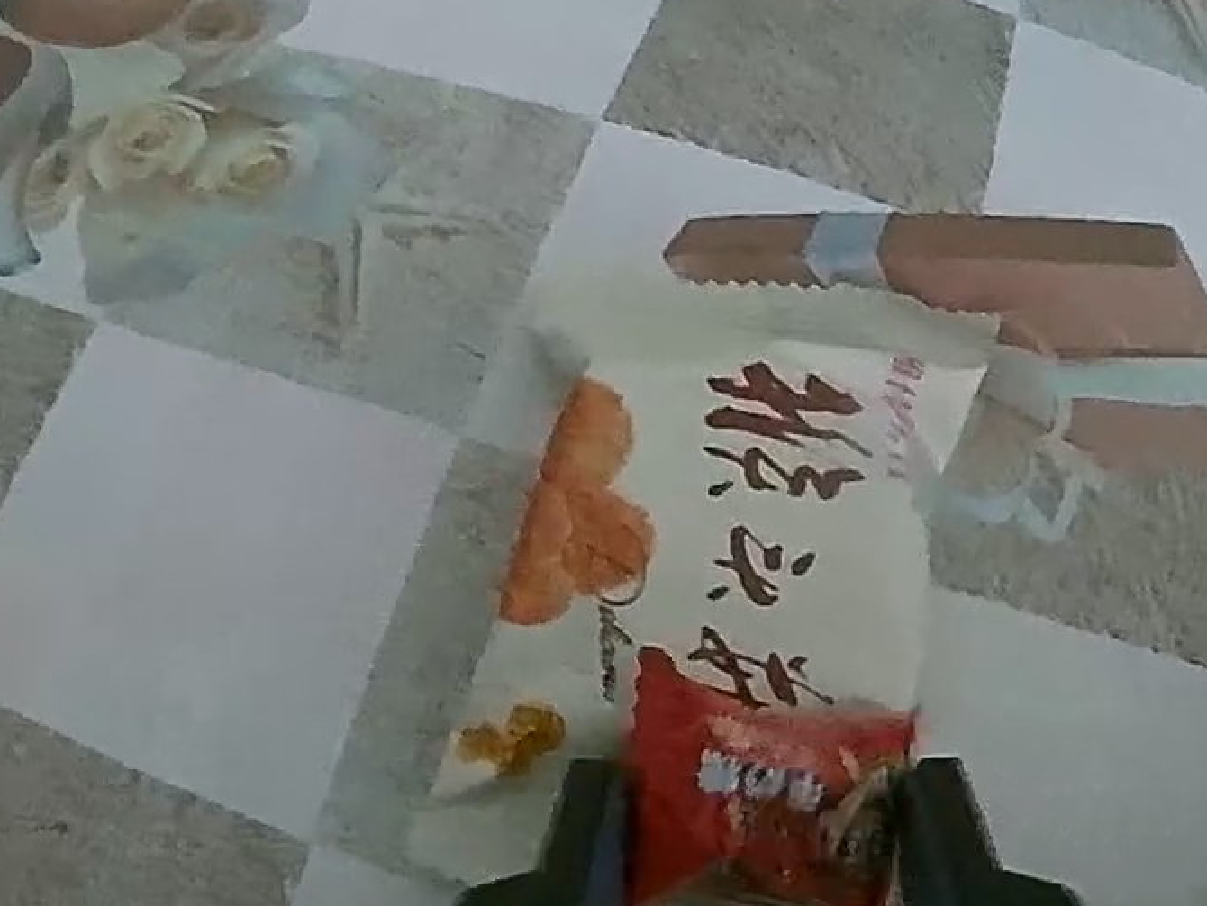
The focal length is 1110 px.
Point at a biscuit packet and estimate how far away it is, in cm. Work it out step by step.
Location: (743, 453)
Opposite edges: (514, 547), (921, 649)
Apparent span = sqrt((921 - 514)^2 + (649 - 547)^2) = 420 px
Physical span ≈ 5.2 cm
Depth = focal length * physical span / apparent span = 1110 * 5.2 / 420 = 13.7 cm
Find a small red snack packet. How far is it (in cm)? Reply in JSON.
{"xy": [753, 795], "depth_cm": 12.0}
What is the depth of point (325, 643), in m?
0.143
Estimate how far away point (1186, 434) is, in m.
0.175
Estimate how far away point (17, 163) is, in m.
0.162
